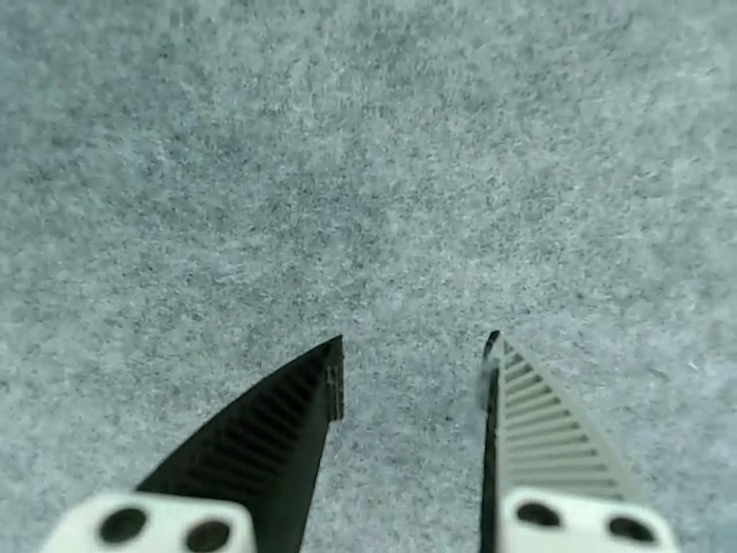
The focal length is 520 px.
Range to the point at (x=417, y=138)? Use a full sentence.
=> In this image, the depth of the point at (x=417, y=138) is roughly 14.1 centimetres.
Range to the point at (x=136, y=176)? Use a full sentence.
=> The picture puts the point at (x=136, y=176) at a depth of 15.0 centimetres.
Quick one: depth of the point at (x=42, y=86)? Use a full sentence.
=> Seen from the camera, the point at (x=42, y=86) lies at a depth of 14.1 centimetres.
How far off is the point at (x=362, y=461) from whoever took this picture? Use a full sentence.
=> The point at (x=362, y=461) appears at a camera distance of 18.6 centimetres.
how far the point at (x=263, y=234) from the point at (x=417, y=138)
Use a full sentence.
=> The distance separating the point at (x=263, y=234) and the point at (x=417, y=138) is roughly 5.3 centimetres.
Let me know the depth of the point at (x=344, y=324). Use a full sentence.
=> From the lens, the point at (x=344, y=324) is about 16.5 centimetres away.
